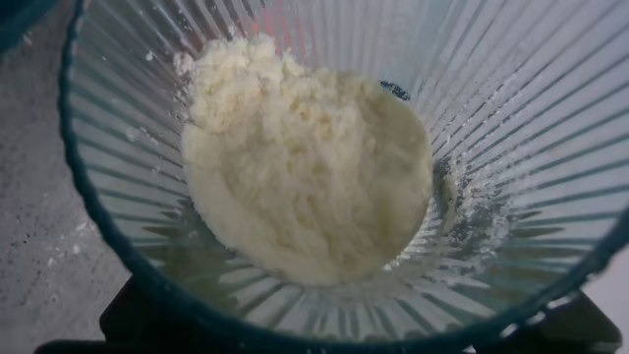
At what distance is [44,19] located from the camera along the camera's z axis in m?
0.164

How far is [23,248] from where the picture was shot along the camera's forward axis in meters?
0.186

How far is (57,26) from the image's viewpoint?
17.1 cm

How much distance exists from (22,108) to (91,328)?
192 mm

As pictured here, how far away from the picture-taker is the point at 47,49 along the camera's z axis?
0.553 feet

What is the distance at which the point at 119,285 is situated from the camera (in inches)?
11.12

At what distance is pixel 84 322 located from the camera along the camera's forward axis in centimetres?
25.2

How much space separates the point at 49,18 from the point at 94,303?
212mm

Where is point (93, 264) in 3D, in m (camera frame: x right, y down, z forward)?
(-0.170, 0.065, 0.247)

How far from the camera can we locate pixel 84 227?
0.228 m

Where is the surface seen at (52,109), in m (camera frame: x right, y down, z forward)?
(-0.147, -0.040, 0.179)

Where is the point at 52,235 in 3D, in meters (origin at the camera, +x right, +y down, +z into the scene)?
(-0.167, 0.035, 0.203)

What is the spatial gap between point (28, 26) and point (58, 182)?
89mm

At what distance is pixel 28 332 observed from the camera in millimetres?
207

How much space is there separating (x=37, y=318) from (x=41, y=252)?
5.0 cm

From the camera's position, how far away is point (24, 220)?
0.182 meters
